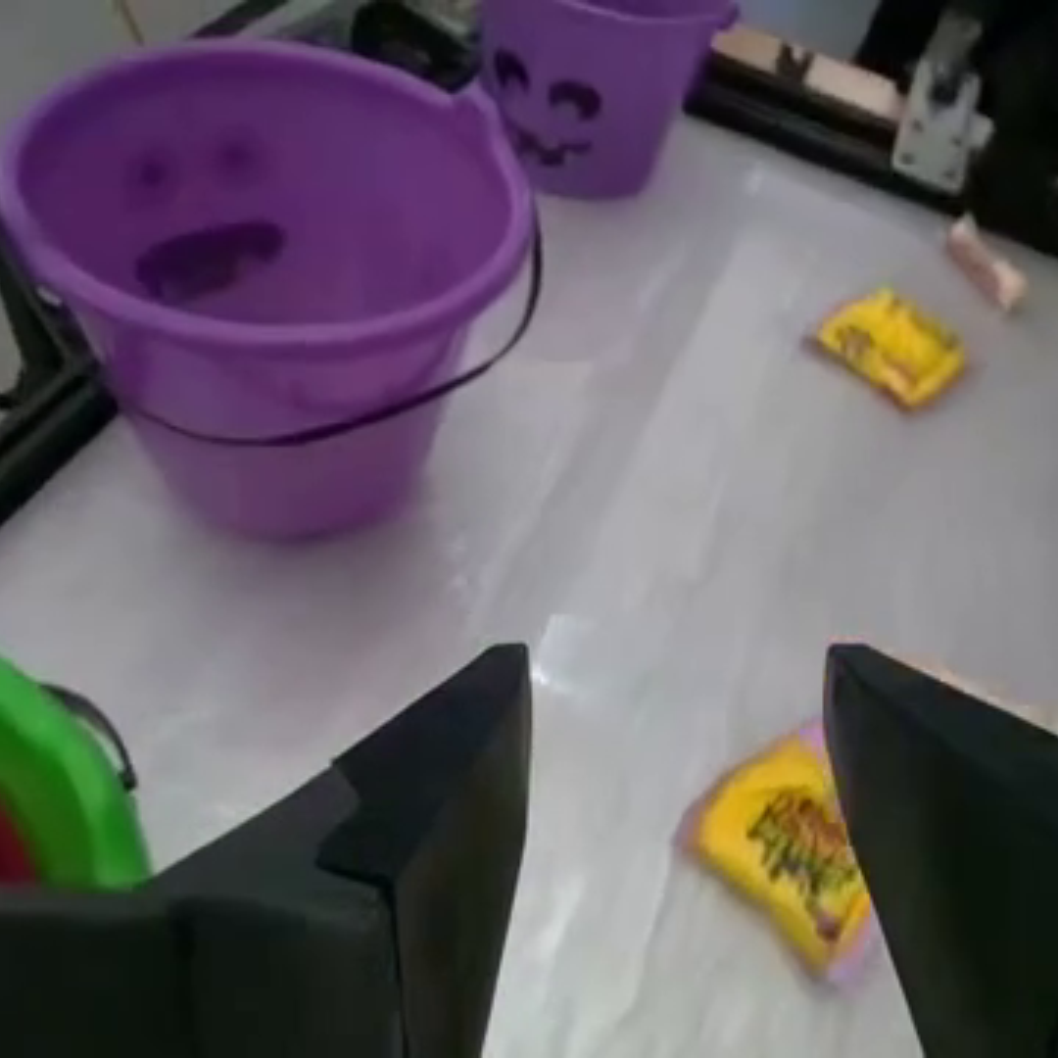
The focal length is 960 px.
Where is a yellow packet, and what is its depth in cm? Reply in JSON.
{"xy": [897, 348], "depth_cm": 53.1}
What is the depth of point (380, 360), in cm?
28.1
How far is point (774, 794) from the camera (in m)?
0.337
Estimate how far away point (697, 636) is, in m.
0.393
